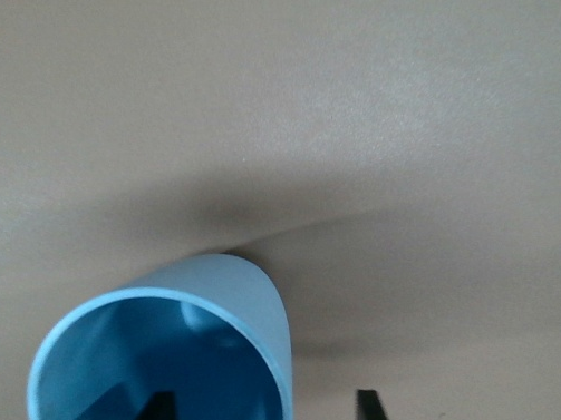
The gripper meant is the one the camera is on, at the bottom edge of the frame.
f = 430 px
claw alignment to the cup at (226, 340) ... left: 0.9 in / up: 0.2 in
the cup at (226, 340) distance to camera ... 9.0 in
